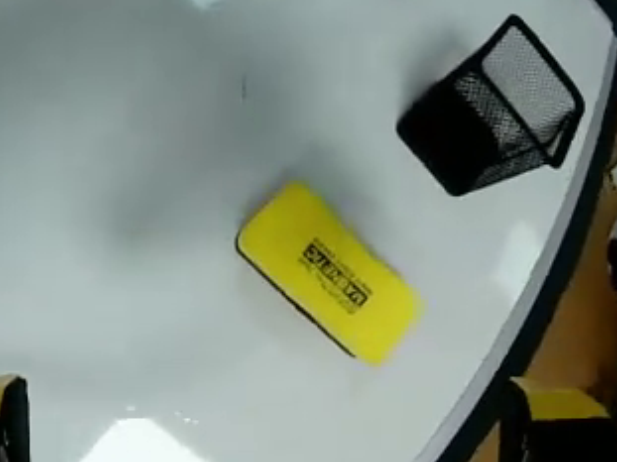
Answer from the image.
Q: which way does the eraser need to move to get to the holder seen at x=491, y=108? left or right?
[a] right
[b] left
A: [a] right
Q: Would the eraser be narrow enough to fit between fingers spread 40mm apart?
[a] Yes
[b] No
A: [b] No
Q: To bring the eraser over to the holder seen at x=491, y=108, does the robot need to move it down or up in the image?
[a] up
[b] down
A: [a] up
